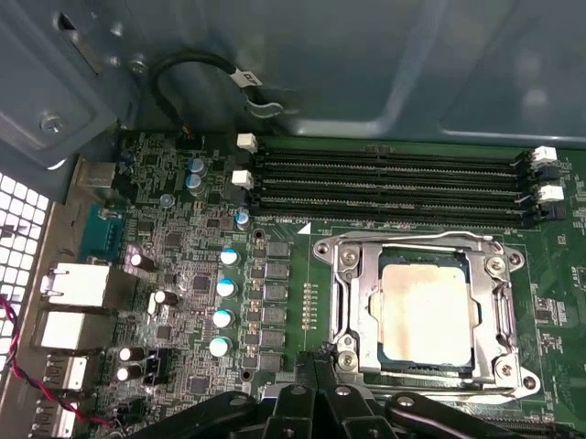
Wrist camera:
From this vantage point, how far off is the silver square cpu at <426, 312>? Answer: 0.164 metres
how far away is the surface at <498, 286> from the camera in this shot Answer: 0.170 metres
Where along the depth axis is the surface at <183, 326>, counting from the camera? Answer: 0.172 metres
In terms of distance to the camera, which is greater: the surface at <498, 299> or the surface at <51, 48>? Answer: The surface at <498, 299>
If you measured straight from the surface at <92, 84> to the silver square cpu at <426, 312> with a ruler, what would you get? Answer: 0.165 metres
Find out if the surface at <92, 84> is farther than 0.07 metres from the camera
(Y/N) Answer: Y
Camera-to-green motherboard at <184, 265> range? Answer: 0.181 metres
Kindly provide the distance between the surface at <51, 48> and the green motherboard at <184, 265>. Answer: 0.104 metres
